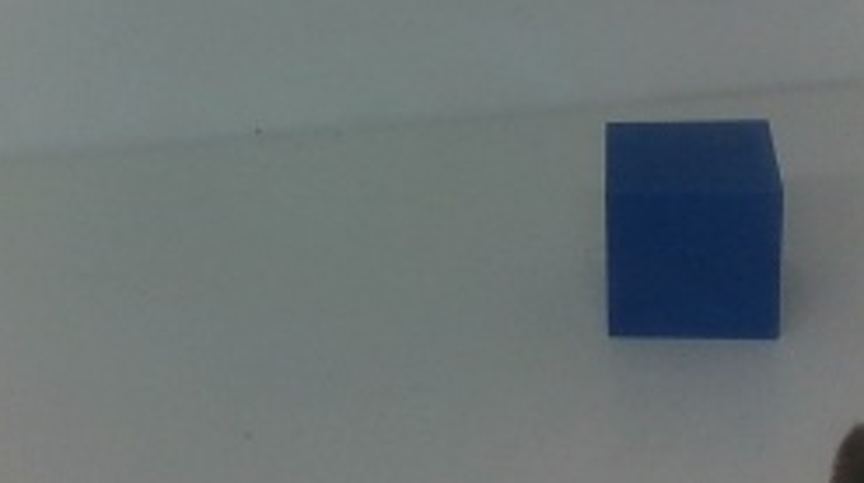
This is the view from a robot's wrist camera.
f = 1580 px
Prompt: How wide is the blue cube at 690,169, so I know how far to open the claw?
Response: 5.0 centimeters or so.

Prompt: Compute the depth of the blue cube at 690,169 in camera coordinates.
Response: 48.0 centimeters.

